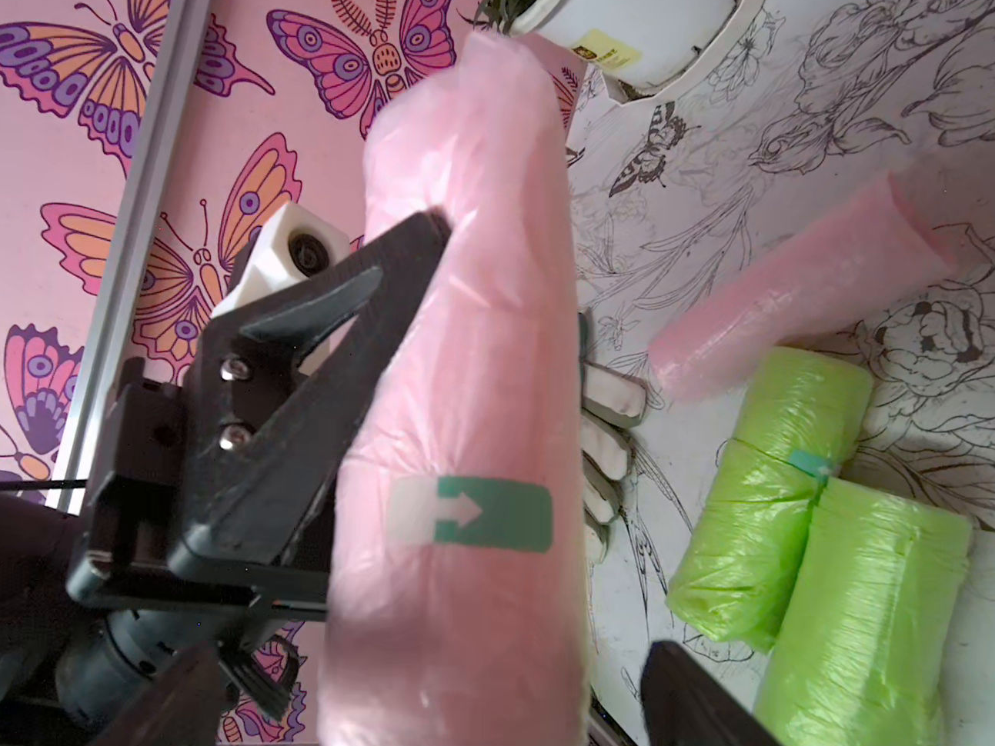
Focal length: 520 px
Operator: The green roll near 849,687 vs the stray pink roll near 865,255, closer to tool tip?
Robot: the green roll
